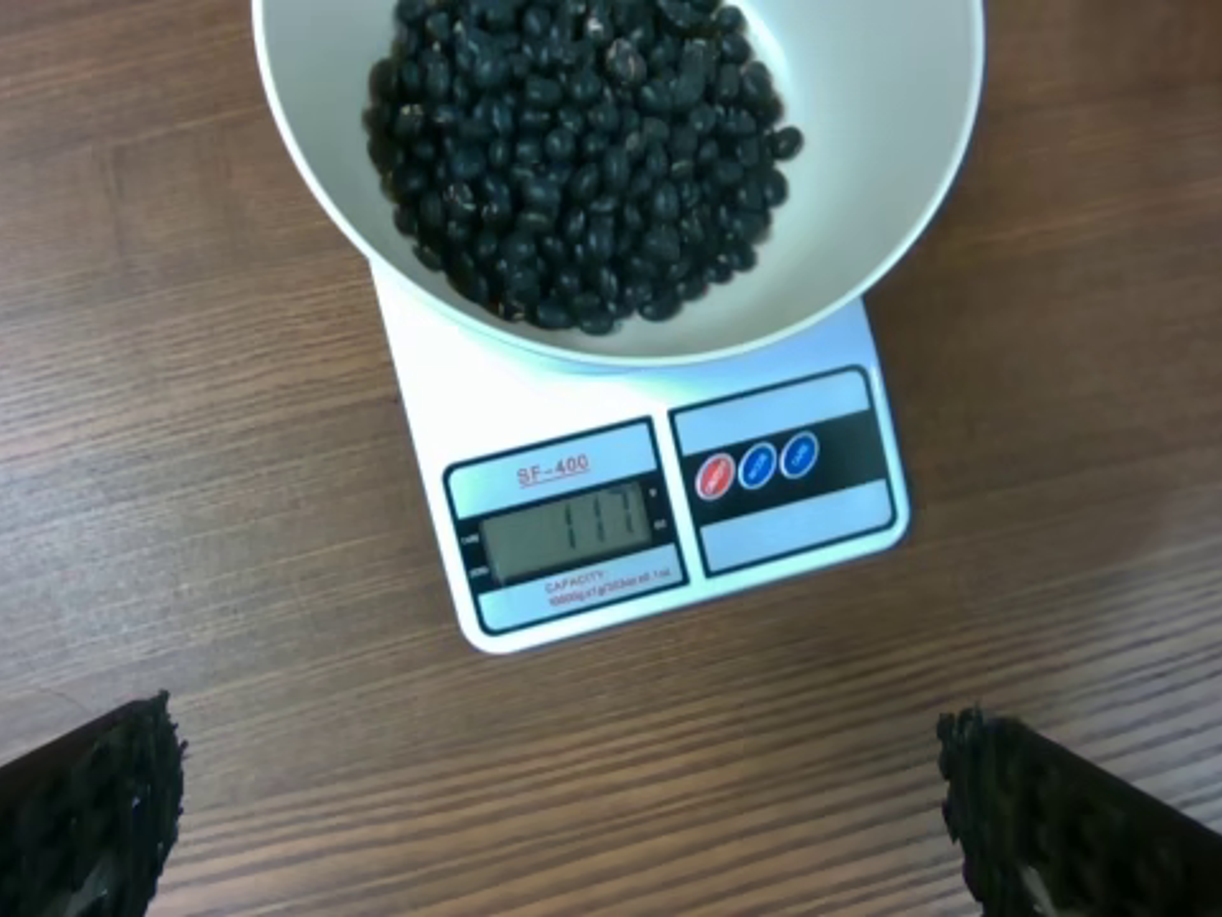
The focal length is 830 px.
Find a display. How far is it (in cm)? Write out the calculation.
Position in the image: (548, 536)
Edges: (486, 554), (644, 512)
Apparent span = √((644 - 486)² + (554 - 512)²) = 163 px
Real span ≈ 5.1 cm
Distance from the camera = focal length × real span / apparent span = 830 × 5.1 / 163 = 26.0 cm
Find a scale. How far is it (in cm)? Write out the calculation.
Position in the image: (645, 492)
Edges: (420, 469), (878, 358)
Apparent span = √((878 - 420)² + (469 - 358)²) = 471 px
Real span ≈ 15.2 cm
Distance from the camera = focal length × real span / apparent span = 830 × 15.2 / 471 = 26.8 cm
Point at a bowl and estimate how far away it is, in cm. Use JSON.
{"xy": [871, 59], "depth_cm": 22.7}
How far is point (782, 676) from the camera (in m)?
0.283
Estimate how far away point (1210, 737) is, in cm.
29.6
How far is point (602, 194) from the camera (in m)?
0.229
